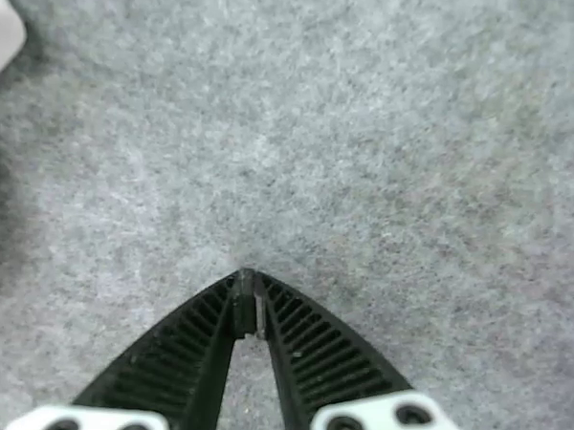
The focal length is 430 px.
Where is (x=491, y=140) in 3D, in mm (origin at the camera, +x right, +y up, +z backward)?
(53, 19, -115)

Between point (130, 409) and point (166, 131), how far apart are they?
65mm

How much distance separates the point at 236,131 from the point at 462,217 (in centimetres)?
6.5

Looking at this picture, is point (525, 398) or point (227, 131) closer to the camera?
point (227, 131)

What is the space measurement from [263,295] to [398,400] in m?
0.044

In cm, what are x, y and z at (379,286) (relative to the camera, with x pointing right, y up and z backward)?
(2.6, -2.0, -12.3)

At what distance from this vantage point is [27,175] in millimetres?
112

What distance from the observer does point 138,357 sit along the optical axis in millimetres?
90

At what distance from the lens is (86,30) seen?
10.4cm

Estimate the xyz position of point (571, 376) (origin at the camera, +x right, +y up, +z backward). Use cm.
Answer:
(8.4, -4.8, -13.2)

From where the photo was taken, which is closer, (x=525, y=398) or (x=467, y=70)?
(x=467, y=70)

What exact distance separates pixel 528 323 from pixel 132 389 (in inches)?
4.25

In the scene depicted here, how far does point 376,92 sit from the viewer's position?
111mm

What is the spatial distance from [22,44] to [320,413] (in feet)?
0.351

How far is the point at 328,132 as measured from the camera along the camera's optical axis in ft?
0.369

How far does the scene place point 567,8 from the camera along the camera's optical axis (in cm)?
10.8

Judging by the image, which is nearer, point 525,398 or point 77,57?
point 77,57

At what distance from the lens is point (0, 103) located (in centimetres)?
10.8

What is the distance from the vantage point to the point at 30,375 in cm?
12.5

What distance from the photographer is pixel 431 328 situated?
0.126 meters

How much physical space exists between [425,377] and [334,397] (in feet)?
0.195
